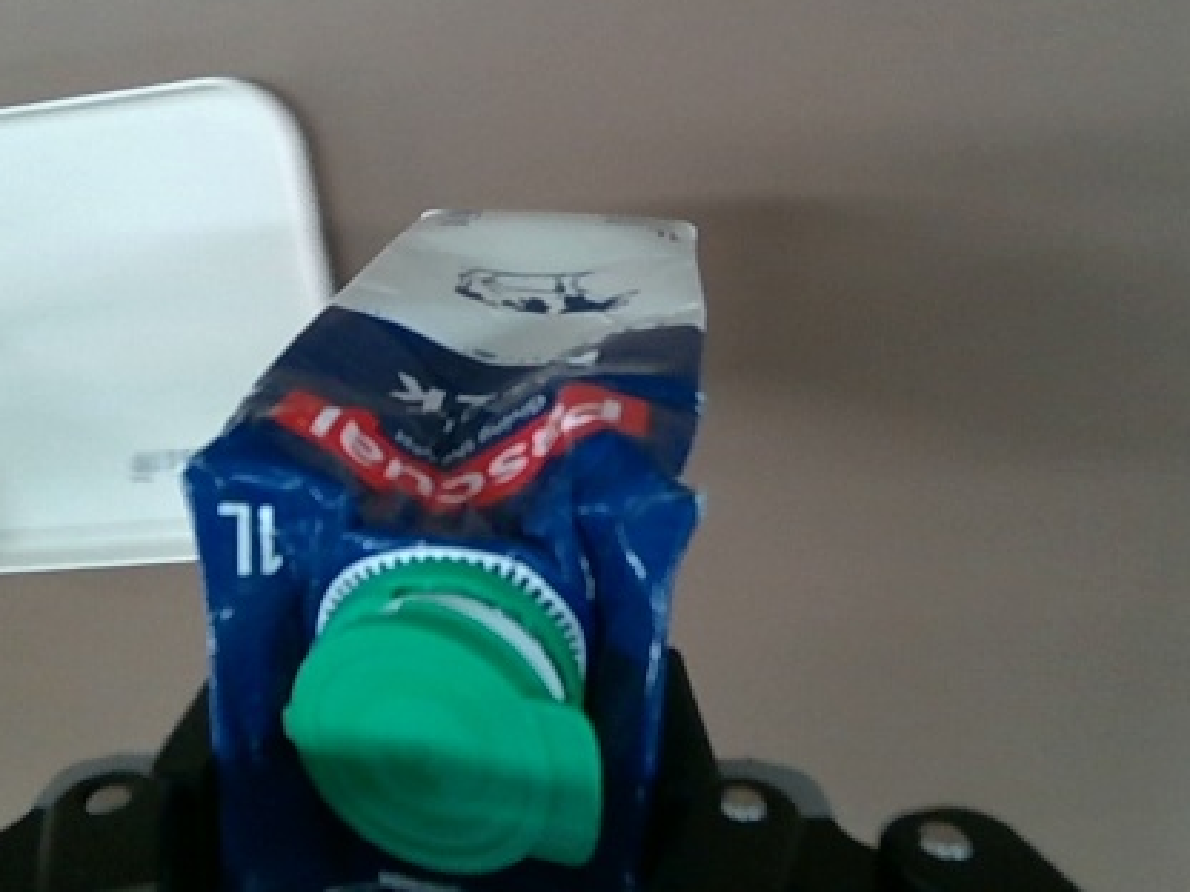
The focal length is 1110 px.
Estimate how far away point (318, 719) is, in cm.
11.5
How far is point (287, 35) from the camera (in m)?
0.45
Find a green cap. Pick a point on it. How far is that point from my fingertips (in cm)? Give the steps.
Where the fingertips would meet: pixel (460, 707), depth: about 16.4 cm
Green cap: pixel (441, 730), depth: about 11.1 cm
Ahead = object depth - fingertip depth = 11.1 - 16.4 = -5.3 cm
Right of the fingertips: about 0.2 cm
Down from the fingertips: about -1.7 cm
Distance = sqrt(ahead^2 + right^2 + down^2) = sqrt((-5.3)^2 + 0.2^2 + (-1.7)^2) = 5.6 cm
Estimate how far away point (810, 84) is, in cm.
43.4
